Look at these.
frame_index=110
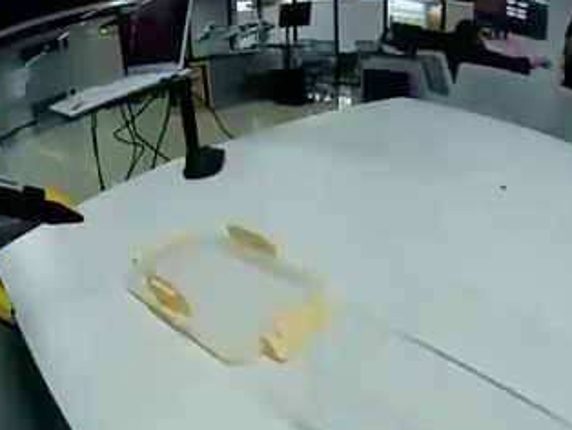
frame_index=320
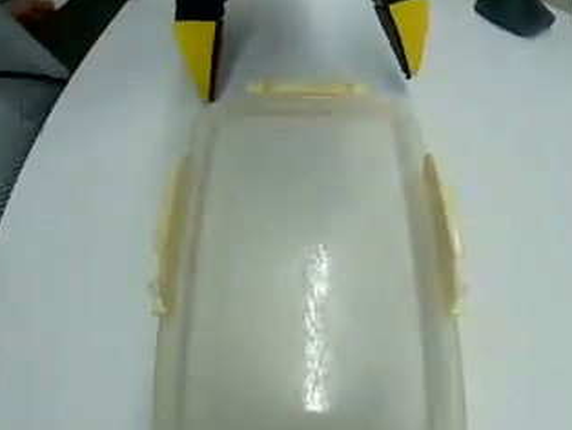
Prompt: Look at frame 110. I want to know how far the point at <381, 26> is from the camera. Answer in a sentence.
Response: The camera depth at the point at <381, 26> is 366.2 centimetres.

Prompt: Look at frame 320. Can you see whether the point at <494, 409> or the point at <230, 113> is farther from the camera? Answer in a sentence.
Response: Between the point at <230, 113> and the point at <494, 409>, the one that lies farther from the camera is the point at <230, 113>.

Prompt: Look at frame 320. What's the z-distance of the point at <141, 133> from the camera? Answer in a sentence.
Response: The distance from the camera to the point at <141, 133> is 19.6 centimetres.

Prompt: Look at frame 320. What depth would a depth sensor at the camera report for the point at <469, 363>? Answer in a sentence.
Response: The range from the camera to the point at <469, 363> is 12.9 centimetres.

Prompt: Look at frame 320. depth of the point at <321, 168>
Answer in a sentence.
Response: The point at <321, 168> lies at roughly 17.8 centimetres from the camera.

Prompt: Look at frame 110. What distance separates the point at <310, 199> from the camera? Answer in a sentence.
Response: The distance from the camera to the point at <310, 199> is 47.7 centimetres.

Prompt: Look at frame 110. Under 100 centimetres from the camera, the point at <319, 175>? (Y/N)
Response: Y

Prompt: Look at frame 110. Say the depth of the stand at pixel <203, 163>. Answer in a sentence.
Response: The depth of the stand at pixel <203, 163> is 58.4 centimetres.

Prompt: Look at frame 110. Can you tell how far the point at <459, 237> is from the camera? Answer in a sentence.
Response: The camera sees the point at <459, 237> at a depth of 38.0 centimetres.

